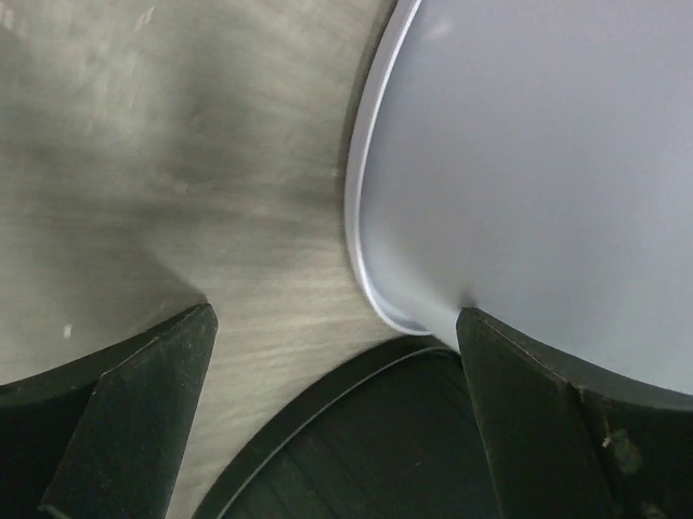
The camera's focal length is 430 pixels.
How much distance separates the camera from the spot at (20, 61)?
Somewhere near 8.8 centimeters.
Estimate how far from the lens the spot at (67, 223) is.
Looks like 10.9 centimeters.
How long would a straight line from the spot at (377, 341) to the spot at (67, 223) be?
roughly 17.2 centimeters
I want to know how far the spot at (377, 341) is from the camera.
About 24.3 centimeters.
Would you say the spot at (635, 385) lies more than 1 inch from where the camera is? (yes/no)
Yes
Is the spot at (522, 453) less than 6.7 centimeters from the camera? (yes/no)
No
